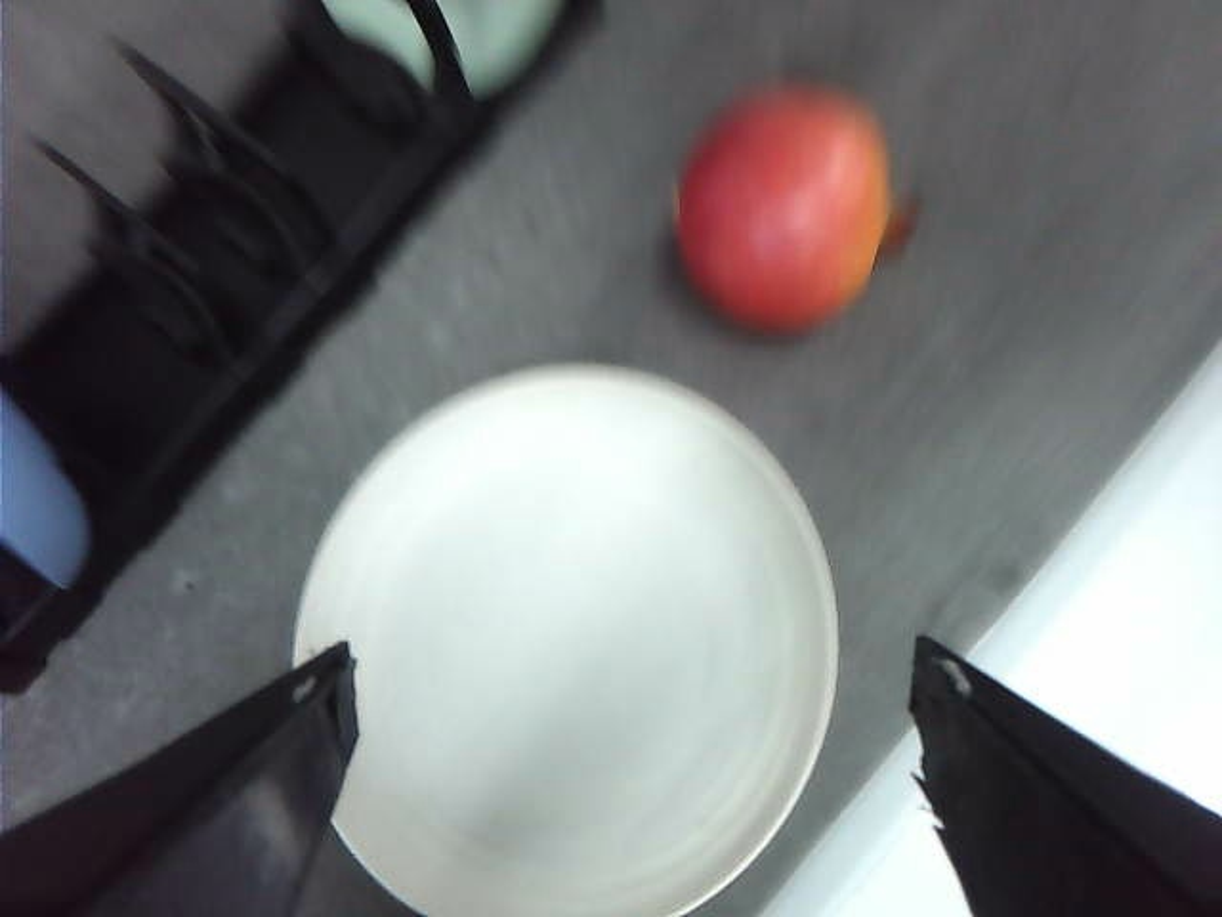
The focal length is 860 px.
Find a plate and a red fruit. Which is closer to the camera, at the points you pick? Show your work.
Plate: pixel (566, 631), depth ≈ 33.0 cm
Red fruit: pixel (785, 207), depth ≈ 29.1 cm
Depths: 29.1 < 33.0
Answer: red fruit
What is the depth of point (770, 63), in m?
0.376
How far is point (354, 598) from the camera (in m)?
0.341
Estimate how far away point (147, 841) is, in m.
0.078
